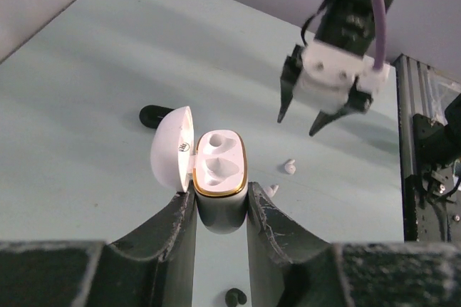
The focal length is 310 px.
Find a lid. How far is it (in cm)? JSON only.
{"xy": [172, 148], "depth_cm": 12.2}
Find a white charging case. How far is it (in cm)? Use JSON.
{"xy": [209, 162], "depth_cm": 12.8}
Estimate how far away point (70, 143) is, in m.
0.440
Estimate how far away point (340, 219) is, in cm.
48.3
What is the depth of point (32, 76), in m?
0.484
